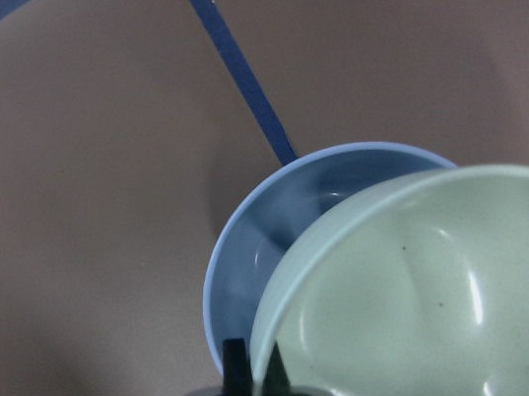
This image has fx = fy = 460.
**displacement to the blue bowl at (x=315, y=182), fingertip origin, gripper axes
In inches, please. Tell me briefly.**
Looks like 1.5 inches right, 2.3 inches up and 3.0 inches forward.

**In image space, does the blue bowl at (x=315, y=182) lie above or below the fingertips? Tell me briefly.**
The blue bowl at (x=315, y=182) appears above the fingertips in the photo.

